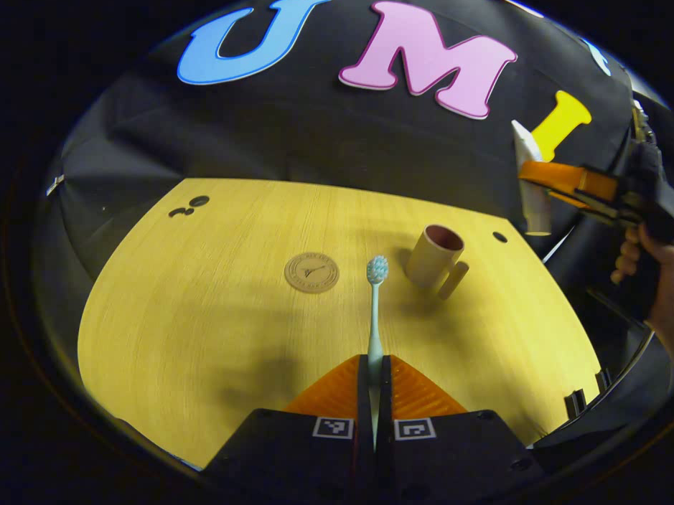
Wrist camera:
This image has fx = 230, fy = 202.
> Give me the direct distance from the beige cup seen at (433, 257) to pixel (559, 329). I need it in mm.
446
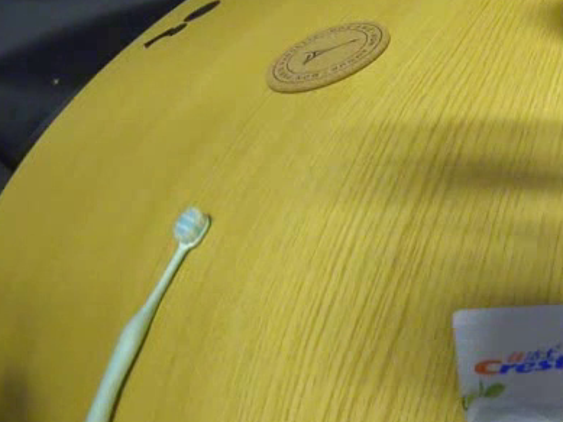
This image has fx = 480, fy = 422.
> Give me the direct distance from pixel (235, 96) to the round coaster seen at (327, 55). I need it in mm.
75
